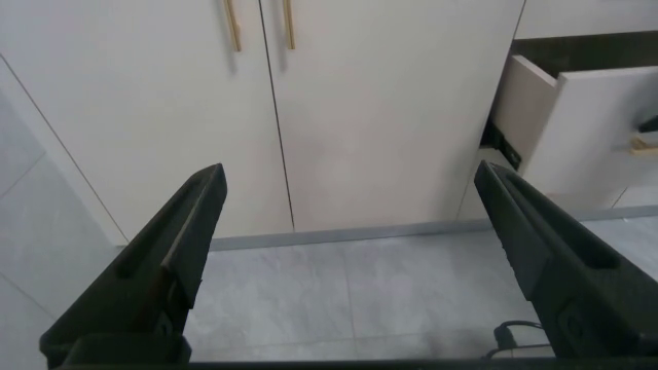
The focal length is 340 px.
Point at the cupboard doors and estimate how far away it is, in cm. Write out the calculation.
Pixel: (391, 103)
Opposite edges: (279, 115), (486, 115)
Size in pixels = 486 - 279 = 207 px
True size ~ 41.6 cm
Distance = focal length * true size / size in pixels = 340 * 41.6 / 207 = 68.3 cm
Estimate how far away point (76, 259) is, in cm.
68.9
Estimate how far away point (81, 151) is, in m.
0.637
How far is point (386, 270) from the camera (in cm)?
91.0
